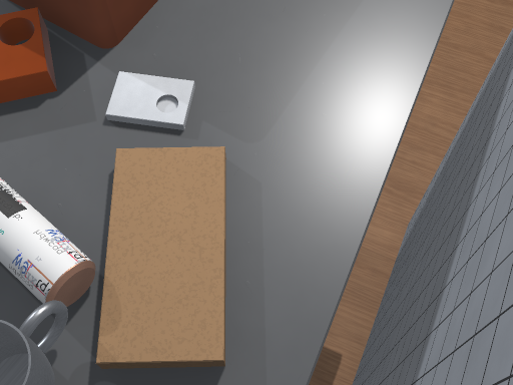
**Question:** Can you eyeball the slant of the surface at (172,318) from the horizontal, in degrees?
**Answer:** 0

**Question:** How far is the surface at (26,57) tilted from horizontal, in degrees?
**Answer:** 0

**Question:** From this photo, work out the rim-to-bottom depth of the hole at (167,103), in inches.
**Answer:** 0.2

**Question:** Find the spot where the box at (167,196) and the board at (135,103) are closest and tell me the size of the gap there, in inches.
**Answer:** 1.3

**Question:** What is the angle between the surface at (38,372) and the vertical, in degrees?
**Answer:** 1

